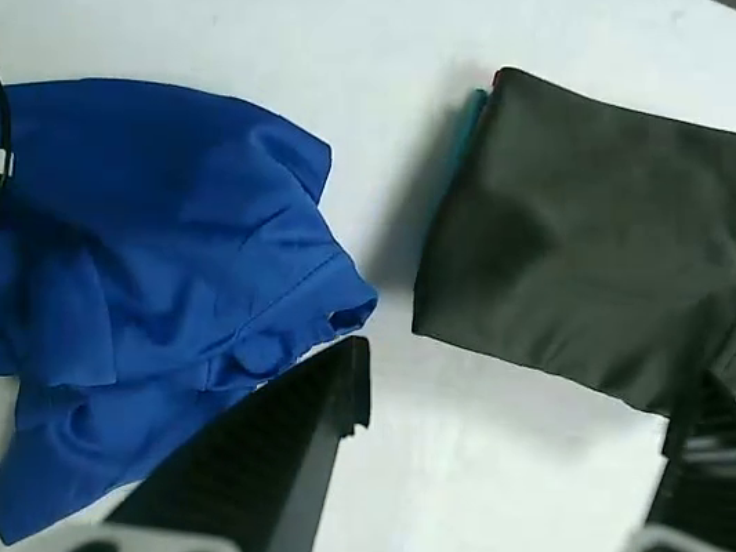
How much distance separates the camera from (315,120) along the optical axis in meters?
0.346

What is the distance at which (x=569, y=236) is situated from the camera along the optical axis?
285 millimetres

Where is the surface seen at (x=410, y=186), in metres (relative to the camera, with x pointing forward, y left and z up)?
(0.347, -0.024, 0.050)

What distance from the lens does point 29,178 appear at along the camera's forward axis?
0.996 ft

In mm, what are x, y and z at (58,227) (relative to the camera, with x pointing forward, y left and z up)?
(295, 141, 23)

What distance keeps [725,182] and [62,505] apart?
0.345 meters

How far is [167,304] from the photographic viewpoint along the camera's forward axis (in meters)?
0.289

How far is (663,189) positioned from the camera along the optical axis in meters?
0.300

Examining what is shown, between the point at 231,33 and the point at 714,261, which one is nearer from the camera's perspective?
the point at 714,261

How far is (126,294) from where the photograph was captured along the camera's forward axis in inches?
11.25

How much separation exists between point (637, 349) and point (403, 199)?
14.4cm

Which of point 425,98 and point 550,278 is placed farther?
point 425,98

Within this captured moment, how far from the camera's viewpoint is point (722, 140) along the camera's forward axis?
12.18 inches

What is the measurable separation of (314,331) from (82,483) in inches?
4.84

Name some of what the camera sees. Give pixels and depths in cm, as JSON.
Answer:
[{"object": "blue shirt", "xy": [141, 257], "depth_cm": 28.4}, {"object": "folded dark shirt", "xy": [598, 257], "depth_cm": 28.3}]

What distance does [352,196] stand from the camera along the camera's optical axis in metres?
0.341

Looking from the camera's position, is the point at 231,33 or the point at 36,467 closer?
the point at 36,467

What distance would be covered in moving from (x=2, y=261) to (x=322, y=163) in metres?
0.157
